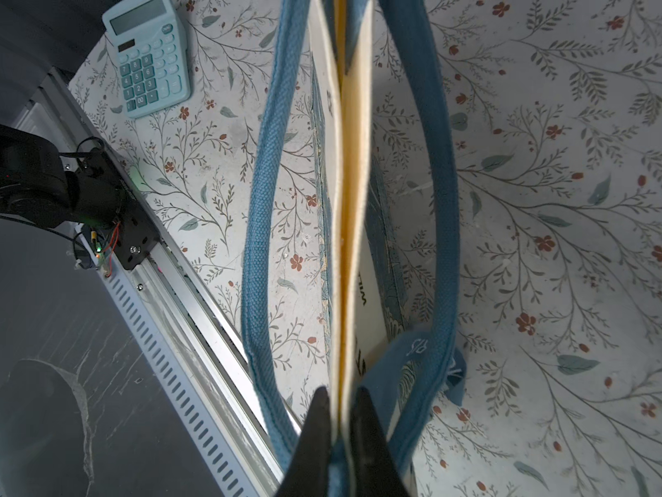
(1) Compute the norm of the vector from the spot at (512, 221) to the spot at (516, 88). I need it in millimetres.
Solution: It comes to 132 mm.
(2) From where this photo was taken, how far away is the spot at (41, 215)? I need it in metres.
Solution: 0.341 m, roughly.
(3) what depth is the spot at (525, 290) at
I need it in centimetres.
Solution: Around 26.5 cm.
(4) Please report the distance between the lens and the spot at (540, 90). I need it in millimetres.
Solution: Around 273 mm.
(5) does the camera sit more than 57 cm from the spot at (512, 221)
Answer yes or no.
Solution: no
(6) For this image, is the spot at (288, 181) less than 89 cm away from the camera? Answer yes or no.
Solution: yes
